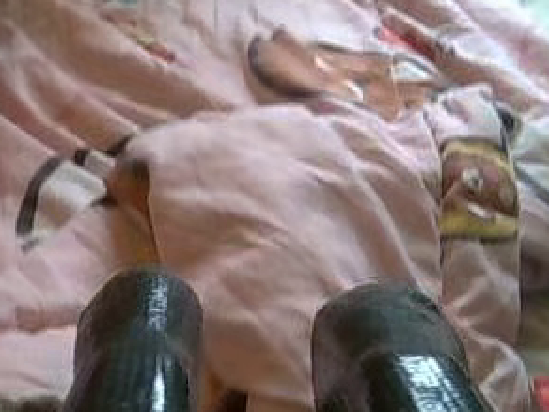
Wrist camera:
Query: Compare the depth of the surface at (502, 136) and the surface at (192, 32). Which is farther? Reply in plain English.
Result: I think the surface at (192, 32).
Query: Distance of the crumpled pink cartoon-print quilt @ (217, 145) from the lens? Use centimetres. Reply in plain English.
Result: That's 38.4 centimeters.
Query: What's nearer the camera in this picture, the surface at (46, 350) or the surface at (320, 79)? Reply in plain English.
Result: The surface at (46, 350) is in front.
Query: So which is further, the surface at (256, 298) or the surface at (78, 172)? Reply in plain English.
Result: Farther: the surface at (78, 172)
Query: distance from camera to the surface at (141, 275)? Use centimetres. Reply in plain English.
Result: Its depth is about 9.9 centimeters.
